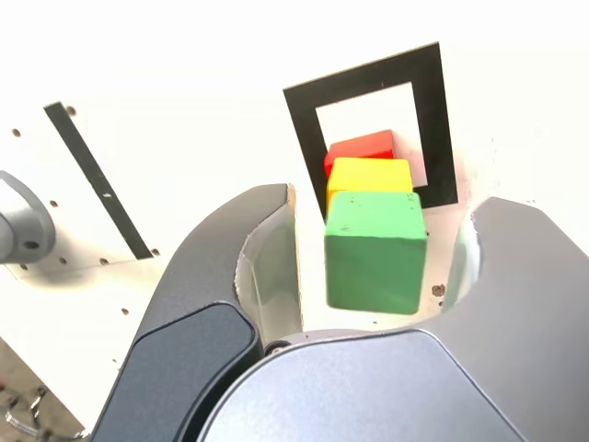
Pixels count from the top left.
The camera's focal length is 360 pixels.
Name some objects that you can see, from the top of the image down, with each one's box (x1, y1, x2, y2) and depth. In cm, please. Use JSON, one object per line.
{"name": "red block", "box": [324, 130, 395, 178], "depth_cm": 21.9}
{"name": "yellow block", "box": [327, 157, 413, 211], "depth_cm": 19.1}

